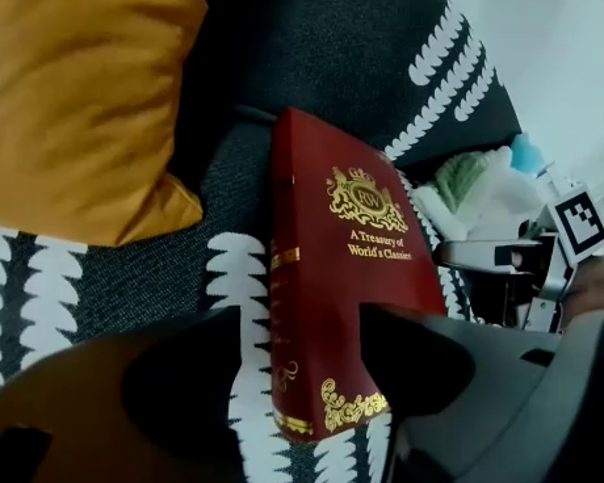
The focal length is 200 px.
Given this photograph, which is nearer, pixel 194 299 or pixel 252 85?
pixel 194 299

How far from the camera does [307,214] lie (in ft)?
0.382

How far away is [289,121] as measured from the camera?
0.167 metres

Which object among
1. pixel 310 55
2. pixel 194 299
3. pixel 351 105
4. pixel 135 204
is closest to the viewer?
pixel 135 204

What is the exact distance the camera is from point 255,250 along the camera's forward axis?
0.162 m

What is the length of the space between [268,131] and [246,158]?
60 millimetres

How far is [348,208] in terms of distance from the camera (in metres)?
0.130

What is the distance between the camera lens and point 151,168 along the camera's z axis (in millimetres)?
89

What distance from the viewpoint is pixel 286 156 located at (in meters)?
0.146

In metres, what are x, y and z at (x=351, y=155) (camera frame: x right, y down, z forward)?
(0.051, -0.087, 0.186)

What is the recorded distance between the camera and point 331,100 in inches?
8.54

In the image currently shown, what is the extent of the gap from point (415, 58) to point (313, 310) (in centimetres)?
32.1

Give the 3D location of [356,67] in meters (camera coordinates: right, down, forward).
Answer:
(0.069, -0.210, 0.182)

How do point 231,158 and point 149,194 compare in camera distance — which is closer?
point 149,194

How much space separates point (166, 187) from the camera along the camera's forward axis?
0.109 metres

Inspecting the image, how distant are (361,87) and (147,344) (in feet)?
1.003

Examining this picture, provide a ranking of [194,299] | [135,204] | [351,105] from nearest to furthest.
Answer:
[135,204] → [194,299] → [351,105]

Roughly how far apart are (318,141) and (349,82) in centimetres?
12.2

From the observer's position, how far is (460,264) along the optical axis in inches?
6.78

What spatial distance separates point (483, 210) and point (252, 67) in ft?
1.518

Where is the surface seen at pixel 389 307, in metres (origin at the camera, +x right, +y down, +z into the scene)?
(0.035, 0.028, 0.077)

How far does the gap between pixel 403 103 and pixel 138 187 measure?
1.091 ft

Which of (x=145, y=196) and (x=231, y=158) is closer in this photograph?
(x=145, y=196)
